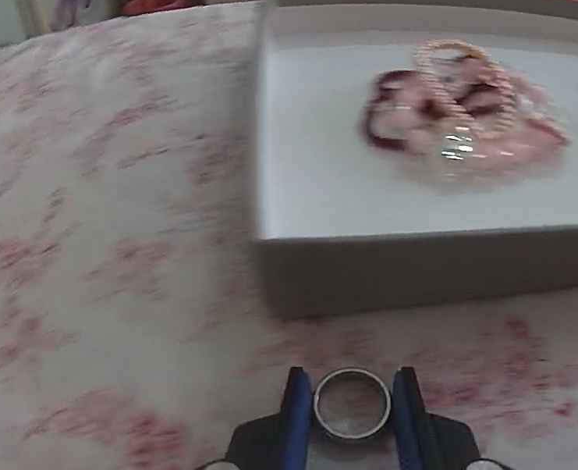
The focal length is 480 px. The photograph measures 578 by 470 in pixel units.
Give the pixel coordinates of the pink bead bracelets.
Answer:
(460, 122)

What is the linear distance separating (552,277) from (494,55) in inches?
6.95

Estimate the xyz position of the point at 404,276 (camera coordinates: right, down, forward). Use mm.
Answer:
(32, 11, 129)

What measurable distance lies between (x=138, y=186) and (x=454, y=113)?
13.3 cm

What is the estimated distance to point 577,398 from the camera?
116 mm

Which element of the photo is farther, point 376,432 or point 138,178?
point 138,178

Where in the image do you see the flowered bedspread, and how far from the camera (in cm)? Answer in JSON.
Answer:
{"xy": [4, 305], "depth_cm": 15.7}

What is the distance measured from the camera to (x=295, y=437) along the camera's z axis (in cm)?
8.6

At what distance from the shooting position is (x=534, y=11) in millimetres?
263

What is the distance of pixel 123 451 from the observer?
0.12 metres

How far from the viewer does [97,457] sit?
0.12 metres

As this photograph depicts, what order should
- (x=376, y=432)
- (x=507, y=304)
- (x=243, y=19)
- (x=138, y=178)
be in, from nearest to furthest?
(x=376, y=432) → (x=507, y=304) → (x=138, y=178) → (x=243, y=19)

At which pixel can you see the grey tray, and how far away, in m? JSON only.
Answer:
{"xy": [550, 258], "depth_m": 0.126}

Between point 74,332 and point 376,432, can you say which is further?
point 74,332

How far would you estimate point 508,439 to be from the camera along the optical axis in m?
0.11

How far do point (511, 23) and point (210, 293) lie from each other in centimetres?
25.6

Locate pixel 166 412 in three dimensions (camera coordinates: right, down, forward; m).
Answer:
(-0.036, 0.049, 0.126)

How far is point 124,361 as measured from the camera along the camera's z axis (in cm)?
13.9

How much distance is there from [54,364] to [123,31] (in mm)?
272

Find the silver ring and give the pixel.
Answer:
(352,412)

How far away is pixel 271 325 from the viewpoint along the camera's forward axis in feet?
0.47
